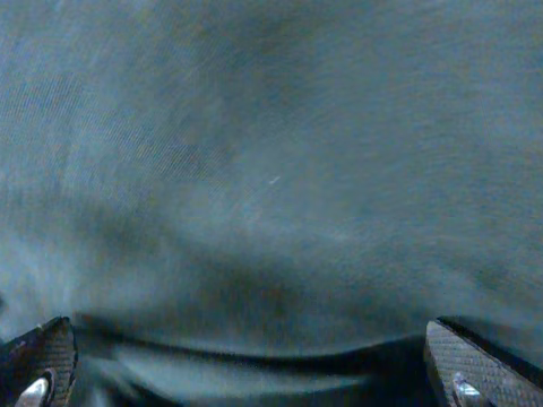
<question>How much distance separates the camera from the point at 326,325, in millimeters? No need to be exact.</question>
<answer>107 mm.</answer>
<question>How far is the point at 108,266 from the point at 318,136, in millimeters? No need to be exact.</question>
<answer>80 mm.</answer>
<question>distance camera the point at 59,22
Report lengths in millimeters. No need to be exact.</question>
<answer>99 mm.</answer>
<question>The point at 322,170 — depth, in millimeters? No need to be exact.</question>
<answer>95 mm.</answer>
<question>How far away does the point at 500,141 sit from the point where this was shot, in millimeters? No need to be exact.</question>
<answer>84 mm.</answer>
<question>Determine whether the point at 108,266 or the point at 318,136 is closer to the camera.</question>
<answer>The point at 318,136.</answer>
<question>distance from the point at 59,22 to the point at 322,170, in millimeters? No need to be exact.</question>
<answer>84 mm.</answer>
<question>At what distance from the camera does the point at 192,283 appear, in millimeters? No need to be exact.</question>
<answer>114 mm.</answer>
